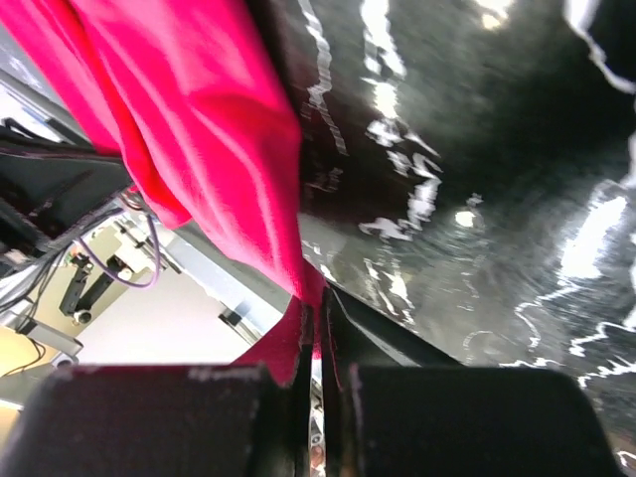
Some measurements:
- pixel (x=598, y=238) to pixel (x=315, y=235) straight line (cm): 11.8
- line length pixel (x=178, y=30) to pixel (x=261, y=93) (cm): 2.7
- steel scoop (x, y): not found
